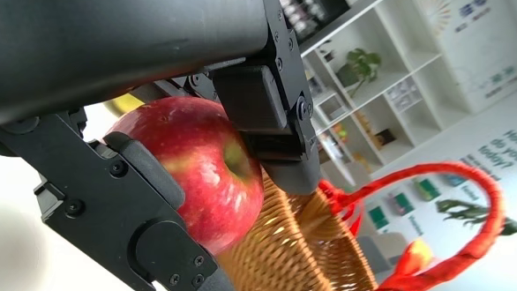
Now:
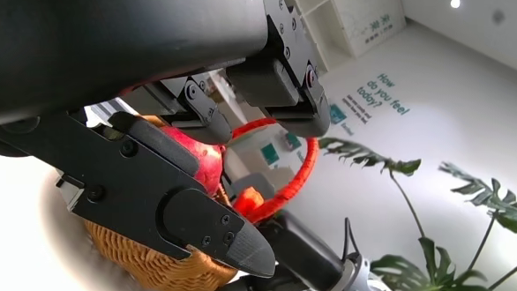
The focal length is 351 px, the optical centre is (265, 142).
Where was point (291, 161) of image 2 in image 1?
[403, 227]
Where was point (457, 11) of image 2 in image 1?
out of view
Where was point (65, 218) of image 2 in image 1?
hidden
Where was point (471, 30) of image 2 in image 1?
out of view
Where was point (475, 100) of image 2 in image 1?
out of view
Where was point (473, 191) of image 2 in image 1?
out of view
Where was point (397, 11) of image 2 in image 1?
out of view
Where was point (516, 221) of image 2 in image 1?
out of view
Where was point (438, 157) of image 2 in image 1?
out of view
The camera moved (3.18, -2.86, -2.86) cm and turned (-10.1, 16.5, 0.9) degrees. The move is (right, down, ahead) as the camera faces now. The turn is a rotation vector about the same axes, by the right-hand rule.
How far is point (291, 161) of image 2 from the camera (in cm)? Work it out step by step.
Match in image 1: (403, 227)
Lens distortion: small
Without the rotation = (403, 227) rotated by (10.1, -16.5, -0.9) degrees = (294, 159)
Shift in x = 294 - 291 = 3 px, too small to triangulate
Estimated depth ≈ 358.9 cm
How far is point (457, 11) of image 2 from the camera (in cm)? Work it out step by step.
Match in image 1: out of view, so can't triangulate
Estimated depth ≈ 310.9 cm
